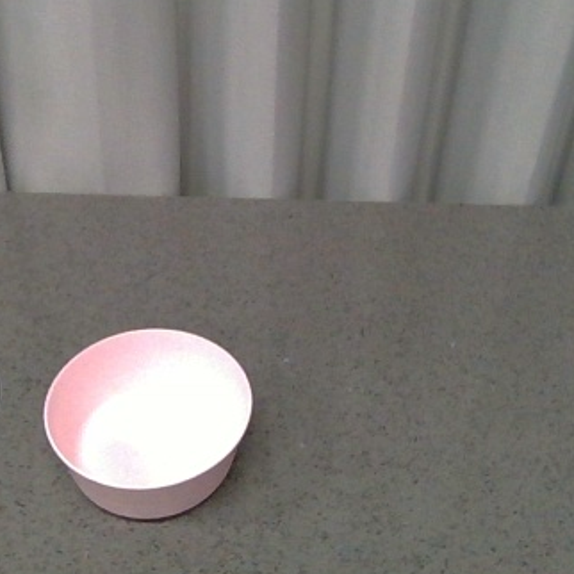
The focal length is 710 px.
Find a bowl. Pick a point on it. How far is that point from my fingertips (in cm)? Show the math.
Where the fingertips would meet: pixel (274, 362), depth ≈ 10.0 cm
Bowl: pixel (148, 409), depth ≈ 46.9 cm
Ahead = object depth - fingertip depth = 46.9 - 10.0 = 36.9 cm
Right of the fingertips ≈ -5.4 cm
Down from the fingertips ≈ 11.4 cm
Straight-line distance = √(ahead² + right² + down²) = √(36.9² + (-5.4)² + 11.4²) = 39.0 cm
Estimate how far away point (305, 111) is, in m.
0.703
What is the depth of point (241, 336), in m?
0.539
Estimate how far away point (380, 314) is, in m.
0.560
